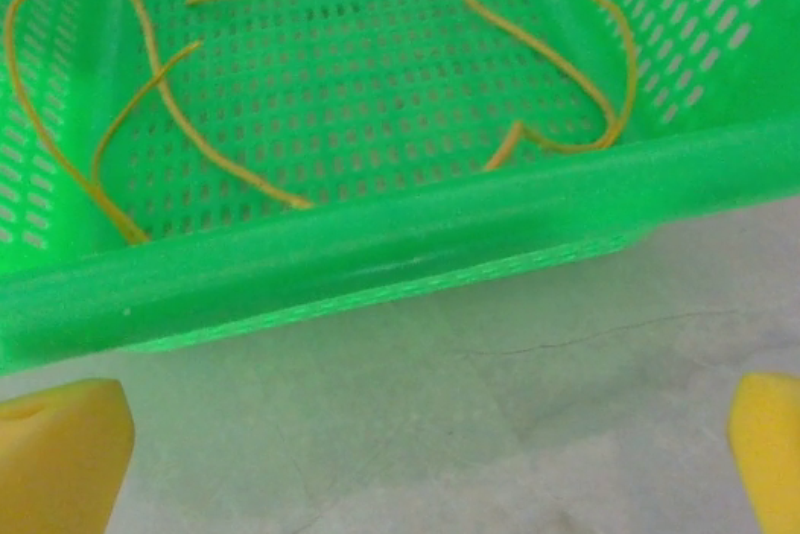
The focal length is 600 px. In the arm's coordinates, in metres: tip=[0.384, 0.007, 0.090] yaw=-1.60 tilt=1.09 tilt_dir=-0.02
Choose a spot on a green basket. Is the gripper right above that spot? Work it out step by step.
Green basket: at (396, 242)
Spot straight below the gripper: (431, 496)
Error right in the image ≈ -0.005 m
Error up in the image ≈ 0.021 m
Image right, in the arm's axes = (cos(yaw), sin(yaw)) = (cos(-1.60), sin(-1.60)) = (-0.029, -1.000)
Image up, in the arm's axes = (-sin(yaw), cos(yaw)) = (1.000, -0.029)
Move = error right * image right + error up * image up = -0.005 * (-0.029, -1.000) + 0.021 * (1.000, -0.029) = (0.021, 0.004) m
New position = tip + move = (0.384, 0.007) + (0.021, 0.004) = (0.405, 0.011) m
Length of the move = sqrt(0.021^2 + 0.004^2) = 0.021 m
Lined up (within 0.02 m)? 0.021 >= 0.02, so no
